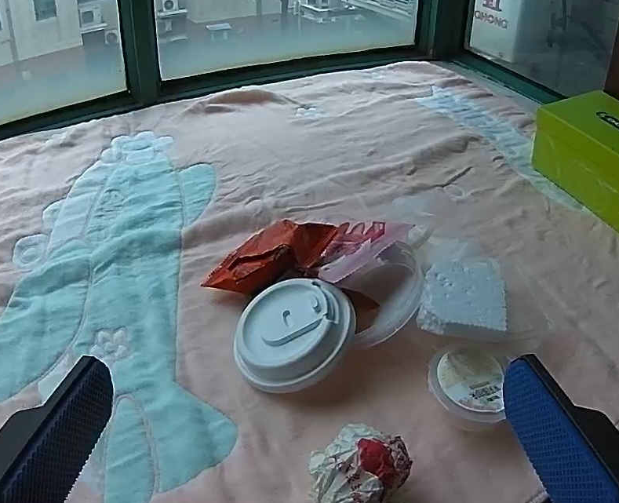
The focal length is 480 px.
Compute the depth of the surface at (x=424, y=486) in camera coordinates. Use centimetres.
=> 27 cm
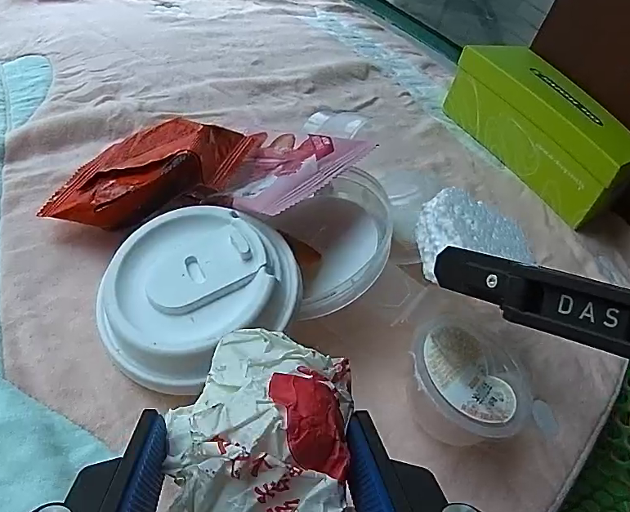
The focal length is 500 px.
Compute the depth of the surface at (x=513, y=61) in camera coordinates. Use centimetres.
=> 50 cm
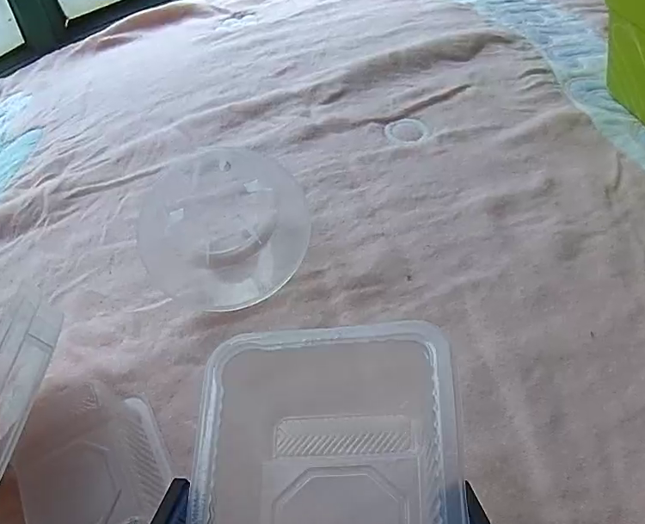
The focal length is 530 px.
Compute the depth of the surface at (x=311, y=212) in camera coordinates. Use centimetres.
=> 24 cm
